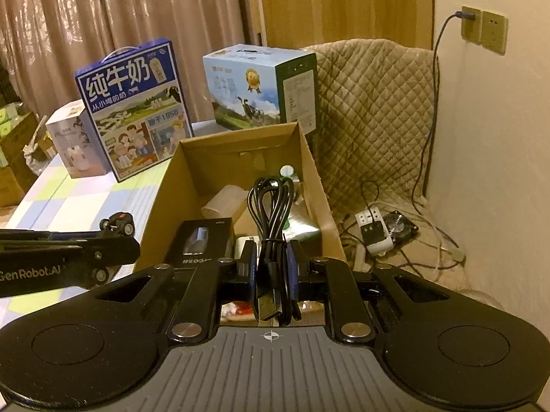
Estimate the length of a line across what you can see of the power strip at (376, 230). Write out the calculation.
Actual span ~ 7.2 cm
Opposite edges: (361, 237), (386, 226)
Span in the image = sqrt((386 - 361)**2 + (237 - 226)**2) = 27 px
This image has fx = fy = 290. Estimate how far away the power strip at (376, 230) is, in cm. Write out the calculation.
Depth = focal length * actual span / span in the image = 290 * 7.2 / 27 = 77.3 cm
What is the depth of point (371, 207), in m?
0.854
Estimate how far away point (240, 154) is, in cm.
50.0
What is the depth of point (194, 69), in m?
1.518
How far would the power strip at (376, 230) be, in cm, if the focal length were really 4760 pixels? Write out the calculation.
Depth = focal length * actual span / span in the image = 4760 * 7.2 / 27 = 1269.3 cm
